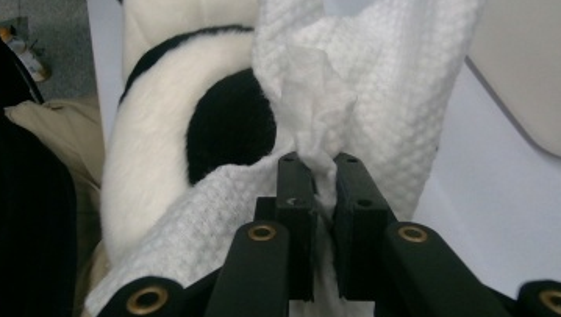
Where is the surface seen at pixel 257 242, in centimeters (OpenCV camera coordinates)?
(-0.5, 1.7, 6.7)

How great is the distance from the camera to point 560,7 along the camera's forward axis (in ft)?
0.686

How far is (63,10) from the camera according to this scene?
136.1 cm

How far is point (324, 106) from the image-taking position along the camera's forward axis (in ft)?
0.374

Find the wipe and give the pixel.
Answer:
(366,83)

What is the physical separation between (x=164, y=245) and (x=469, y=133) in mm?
262

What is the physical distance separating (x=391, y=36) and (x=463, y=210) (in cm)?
16.4

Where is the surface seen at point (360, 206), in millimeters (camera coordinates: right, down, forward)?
(17, 11, 75)

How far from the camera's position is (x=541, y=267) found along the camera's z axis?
0.729ft

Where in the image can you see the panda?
[163, 122]

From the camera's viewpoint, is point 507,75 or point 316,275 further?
point 507,75

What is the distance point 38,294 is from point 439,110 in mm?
354

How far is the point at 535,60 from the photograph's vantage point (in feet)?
0.775

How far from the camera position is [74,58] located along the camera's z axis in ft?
4.063

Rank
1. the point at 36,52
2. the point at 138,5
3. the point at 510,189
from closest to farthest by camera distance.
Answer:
the point at 138,5 → the point at 510,189 → the point at 36,52

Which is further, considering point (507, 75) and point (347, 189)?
point (507, 75)

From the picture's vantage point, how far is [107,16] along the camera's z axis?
1.134ft

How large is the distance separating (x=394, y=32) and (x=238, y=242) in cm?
10.7

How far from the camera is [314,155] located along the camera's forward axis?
0.102m
